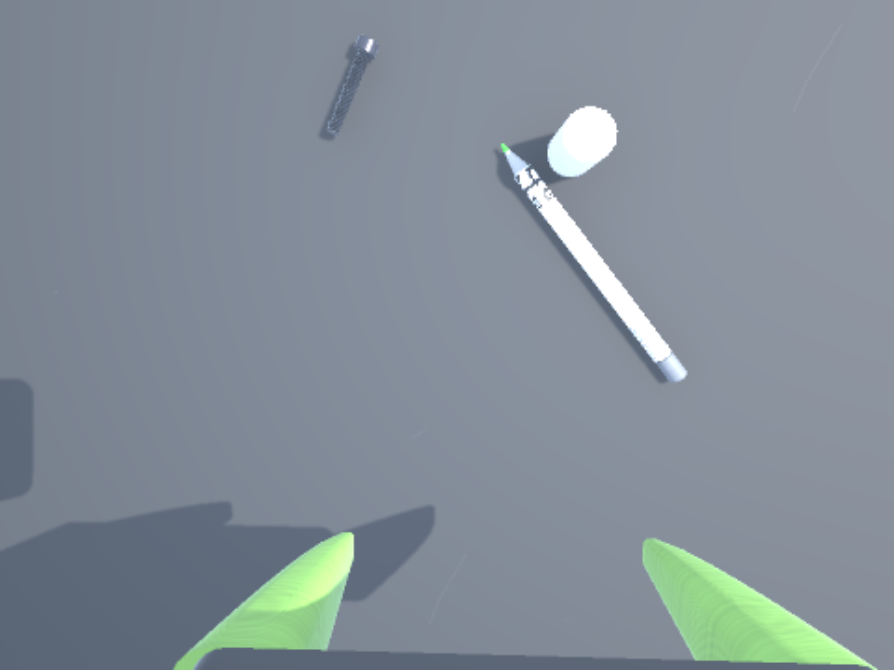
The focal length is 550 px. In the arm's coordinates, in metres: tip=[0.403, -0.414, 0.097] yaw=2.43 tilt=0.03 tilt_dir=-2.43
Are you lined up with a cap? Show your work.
Cap: at (582, 142)
Where the gripper would land: (479, 447)
Gap right in the image ~ 0.034 m
Gap up in the image ~ 0.128 m
Image right, in the arm's axes = (cos(yaw), sin(yaw)) = (cos(2.43), sin(2.43)) = (-0.757, 0.653)
Image up, in the arm's axes = (-sin(yaw), cos(yaw)) = (-0.653, -0.757)
Move = gap right * image right + gap up * image up = 0.034 * (-0.757, 0.653) + 0.128 * (-0.653, -0.757) = (-0.109, -0.075) m
New position = tip + move = (0.403, -0.414) + (-0.109, -0.075) = (0.294, -0.489) m
Length of the move = sqrt((-0.109)**2 + (-0.075)**2) = 0.132 m
Lined up (within 0.02 m)? 0.132 >= 0.02, so no
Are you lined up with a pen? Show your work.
Pen: at (595, 268)
Where the gripper would land: (479, 447)
Gap right in the image ~ 0.046 m
Gap up in the image ~ 0.081 m
Image right, in the arm's axes = (cos(yaw), sin(yaw)) = (cos(2.43), sin(2.43)) = (-0.757, 0.653)
Image up, in the arm's axes = (-sin(yaw), cos(yaw)) = (-0.653, -0.757)
Move = gap right * image right + gap up * image up = 0.046 * (-0.757, 0.653) + 0.081 * (-0.653, -0.757) = (-0.088, -0.031) m
New position = tip + move = (0.403, -0.414) + (-0.088, -0.031) = (0.315, -0.445) m
Length of the move = sqrt((-0.088)**2 + (-0.031)**2) = 0.093 m
Lined up (within 0.02 m)? 0.093 >= 0.02, so no
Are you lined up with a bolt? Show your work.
Bolt: at (352, 80)
Where the gripper would land: (479, 447)
Gap right in the image ~ -0.055 m
Gap up in the image ~ 0.157 m
Image right, in the arm's axes = (cos(yaw), sin(yaw)) = (cos(2.43), sin(2.43)) = (-0.757, 0.653)
Image up, in the arm's axes = (-sin(yaw), cos(yaw)) = (-0.653, -0.757)
Move = gap right * image right + gap up * image up = -0.055 * (-0.757, 0.653) + 0.157 * (-0.653, -0.757) = (-0.061, -0.155) m
New position = tip + move = (0.403, -0.414) + (-0.061, -0.155) = (0.342, -0.569) m
Length of the move = sqrt((-0.061)**2 + (-0.155)**2) = 0.167 m
Lined up (within 0.02 m)? 0.167 >= 0.02, so no
